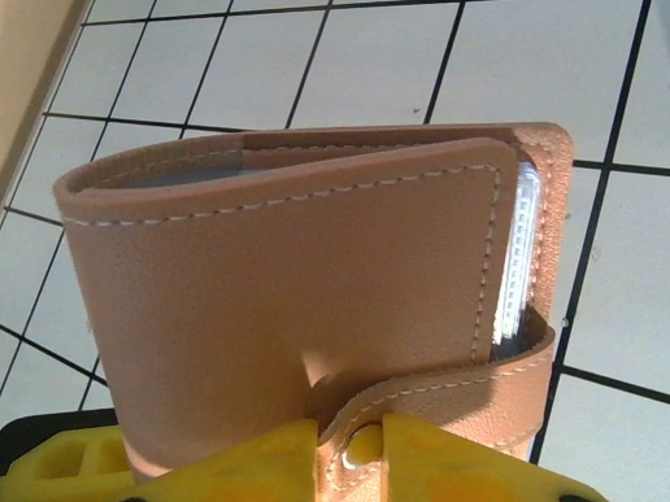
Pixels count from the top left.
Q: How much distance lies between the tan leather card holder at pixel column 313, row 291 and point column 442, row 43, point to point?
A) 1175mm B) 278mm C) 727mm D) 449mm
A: B
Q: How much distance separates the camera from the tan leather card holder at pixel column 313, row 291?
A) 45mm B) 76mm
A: B
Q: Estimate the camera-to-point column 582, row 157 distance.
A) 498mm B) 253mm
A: B
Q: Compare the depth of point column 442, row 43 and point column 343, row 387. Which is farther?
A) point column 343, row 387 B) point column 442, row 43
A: B
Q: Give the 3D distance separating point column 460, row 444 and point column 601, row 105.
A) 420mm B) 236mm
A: B
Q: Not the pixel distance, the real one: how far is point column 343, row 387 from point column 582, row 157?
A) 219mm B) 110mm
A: A
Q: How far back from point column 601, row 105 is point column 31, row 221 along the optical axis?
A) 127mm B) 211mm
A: B
